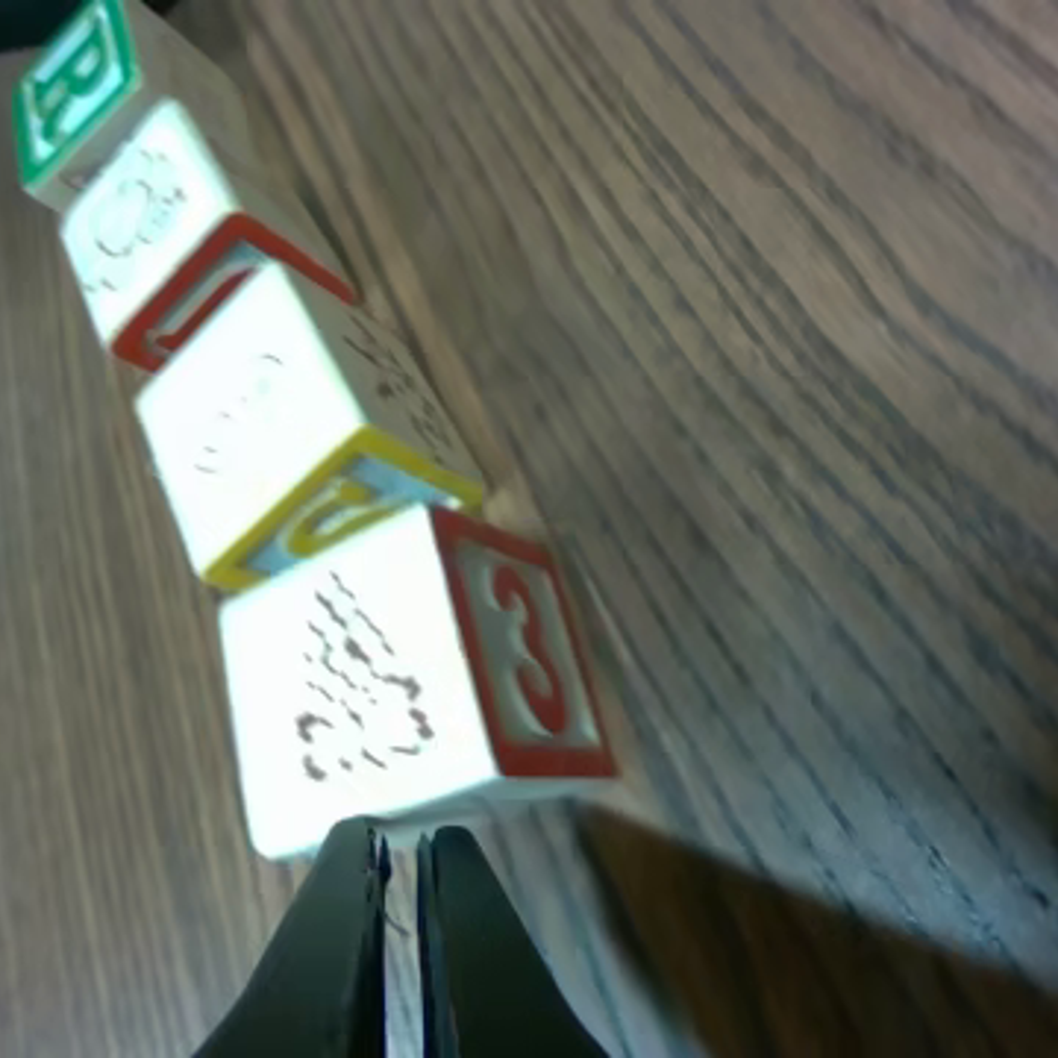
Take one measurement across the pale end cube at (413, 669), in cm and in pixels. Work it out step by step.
Real span: about 4.2 cm
Endpoints: (233, 711), (577, 631)
Span in pixels = sqrt((577 - 233)^2 + (711 - 631)^2) = 353 px
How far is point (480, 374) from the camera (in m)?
0.138
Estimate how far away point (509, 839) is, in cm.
11.7
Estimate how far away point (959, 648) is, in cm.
9.5
